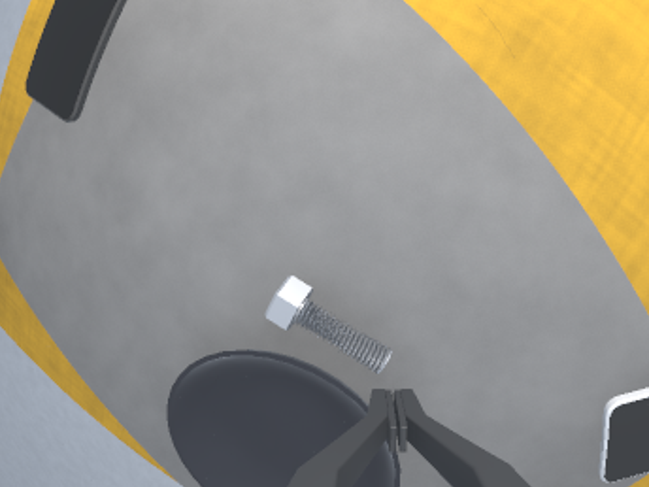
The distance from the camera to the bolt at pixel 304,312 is 20 cm.
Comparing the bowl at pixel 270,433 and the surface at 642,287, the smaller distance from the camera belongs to the surface at 642,287.
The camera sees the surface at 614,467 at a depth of 18 cm.
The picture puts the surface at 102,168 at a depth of 24 cm.
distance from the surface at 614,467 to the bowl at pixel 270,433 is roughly 23 cm
